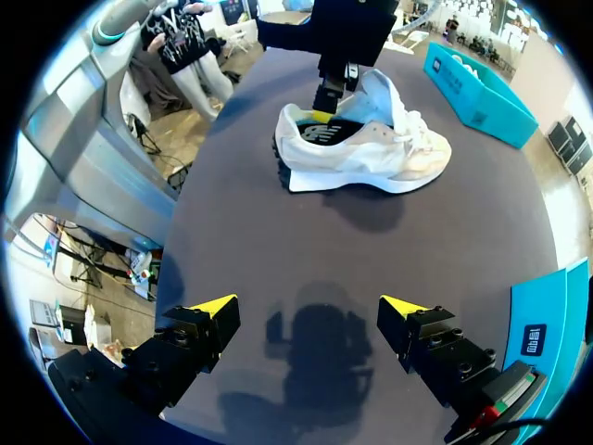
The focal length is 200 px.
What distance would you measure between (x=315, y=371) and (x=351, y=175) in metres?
0.270

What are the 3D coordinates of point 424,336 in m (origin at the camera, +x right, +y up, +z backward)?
(0.048, -0.045, -0.061)

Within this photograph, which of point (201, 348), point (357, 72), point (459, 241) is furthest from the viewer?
point (459, 241)

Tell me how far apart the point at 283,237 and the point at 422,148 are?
0.245 metres

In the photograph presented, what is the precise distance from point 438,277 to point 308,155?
0.249 meters

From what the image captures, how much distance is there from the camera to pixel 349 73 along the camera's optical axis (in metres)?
0.124

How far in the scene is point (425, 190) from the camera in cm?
28.0

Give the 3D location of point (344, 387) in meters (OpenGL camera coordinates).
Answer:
(0.046, -0.210, -0.192)

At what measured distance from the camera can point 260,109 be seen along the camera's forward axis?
388 mm

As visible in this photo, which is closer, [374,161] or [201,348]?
[201,348]

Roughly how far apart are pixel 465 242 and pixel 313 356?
28.9 centimetres

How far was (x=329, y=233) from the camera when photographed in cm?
26.9

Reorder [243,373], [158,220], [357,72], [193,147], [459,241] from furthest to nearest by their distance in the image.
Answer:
[193,147], [158,220], [459,241], [243,373], [357,72]

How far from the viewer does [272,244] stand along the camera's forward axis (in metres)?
0.271

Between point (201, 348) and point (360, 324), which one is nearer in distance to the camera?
point (201, 348)

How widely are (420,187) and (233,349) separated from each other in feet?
1.250

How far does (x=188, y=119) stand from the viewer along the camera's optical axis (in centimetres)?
170.3

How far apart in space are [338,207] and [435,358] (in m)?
0.248

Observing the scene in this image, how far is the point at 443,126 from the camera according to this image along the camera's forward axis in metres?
0.335

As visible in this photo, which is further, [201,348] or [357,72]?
[357,72]

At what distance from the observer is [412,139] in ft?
0.705

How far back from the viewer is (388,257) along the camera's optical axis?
0.249 meters

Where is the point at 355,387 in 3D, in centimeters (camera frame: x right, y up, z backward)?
(6.1, -21.1, -19.0)
